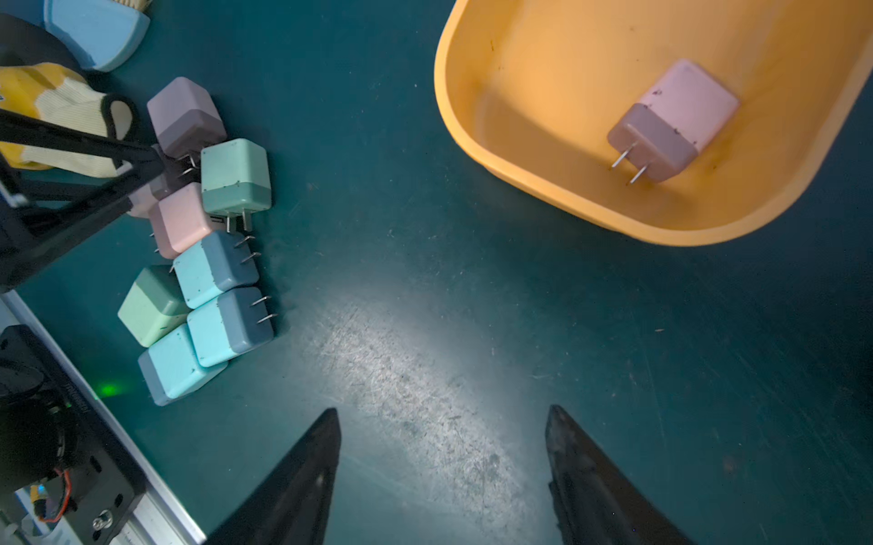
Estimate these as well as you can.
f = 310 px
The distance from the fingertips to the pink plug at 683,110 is 18.9 centimeters.
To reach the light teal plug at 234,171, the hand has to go left.
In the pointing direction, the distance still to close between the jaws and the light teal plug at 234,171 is 16.1 centimeters.
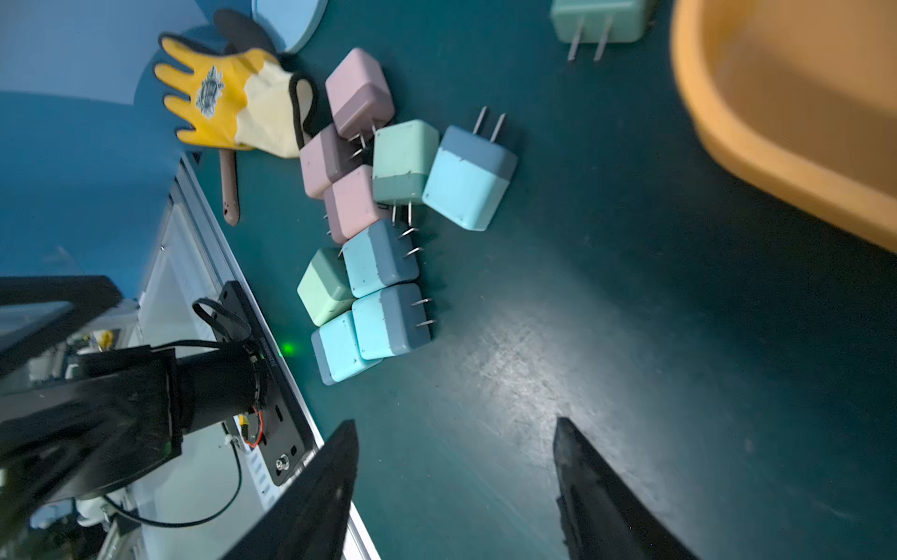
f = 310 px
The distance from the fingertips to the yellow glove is 31.8 centimeters.
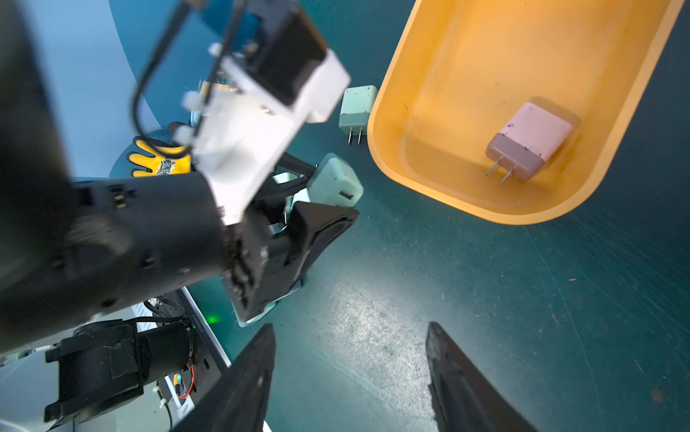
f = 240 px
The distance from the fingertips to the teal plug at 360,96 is 24.7 centimeters.
